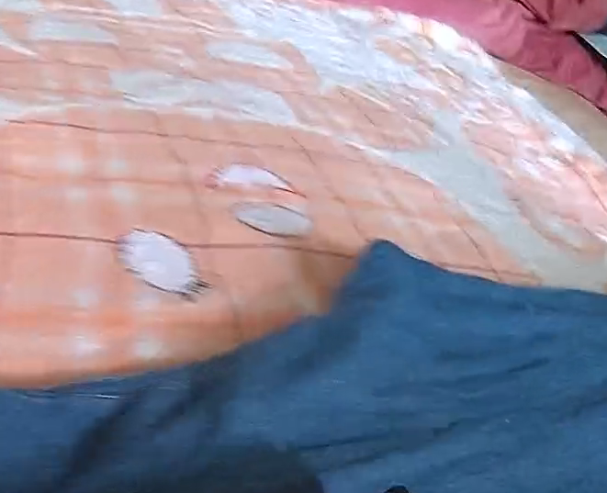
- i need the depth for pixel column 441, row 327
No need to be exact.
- 19 cm.
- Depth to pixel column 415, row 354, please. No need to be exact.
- Depth: 17 cm.
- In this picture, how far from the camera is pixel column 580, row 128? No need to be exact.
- Approximately 74 cm.
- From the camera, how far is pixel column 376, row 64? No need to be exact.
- 50 cm, roughly.
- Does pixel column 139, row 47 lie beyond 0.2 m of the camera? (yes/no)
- Yes.
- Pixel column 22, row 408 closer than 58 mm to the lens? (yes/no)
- No.
